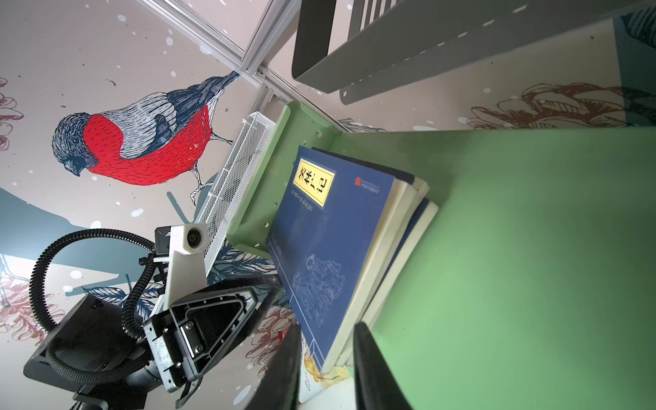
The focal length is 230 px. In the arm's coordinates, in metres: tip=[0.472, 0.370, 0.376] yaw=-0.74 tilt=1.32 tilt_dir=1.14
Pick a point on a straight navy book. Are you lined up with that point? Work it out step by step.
Straight navy book: pixel (324, 225)
Going straight down, the gripper lands at: (434, 358)
Gap right in the picture ≈ -0.043 m
Gap up in the picture ≈ 0.089 m
Picture right, in the arm's axes = (cos(yaw), sin(yaw)) = (cos(-0.74), sin(-0.74)) = (0.738, -0.674)
Picture up, in the arm's axes = (-sin(yaw), cos(yaw)) = (0.674, 0.738)
Move = gap right · picture right + gap up · picture up = -0.043 · (0.738, -0.674) + 0.089 · (0.674, 0.738) = (0.028, 0.095) m
Goal = tip + move = (0.472, 0.370) + (0.028, 0.095) = (0.500, 0.465) m
Distance to move = √(0.028² + 0.095²) = 0.099 m
Lined up (within 0.02 m)? 0.099 ≥ 0.02, so no
